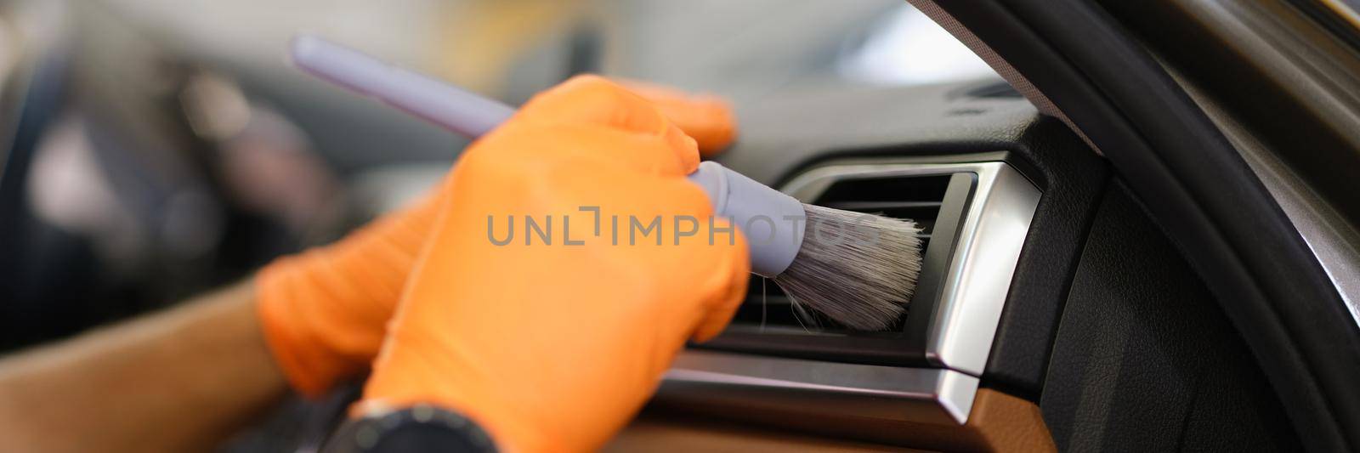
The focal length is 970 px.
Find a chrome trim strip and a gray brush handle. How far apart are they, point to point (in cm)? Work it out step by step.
Chrome trim strip: at (945, 333), depth ≈ 33.2 cm
Gray brush handle: at (484, 113), depth ≈ 32.9 cm
Gap in the image plane ≈ 17.5 cm
Depth gap = 33.2 - 32.9 = 0.3 cm
Straight-line distance = sqrt(gap in the image plane^2 + depth gap^2) = sqrt(17.5^2 + 0.3^2) = 17.5 cm
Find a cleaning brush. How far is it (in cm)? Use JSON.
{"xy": [782, 253], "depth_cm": 32.0}
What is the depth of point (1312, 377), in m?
0.297
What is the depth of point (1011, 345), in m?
0.336
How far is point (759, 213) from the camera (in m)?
0.315
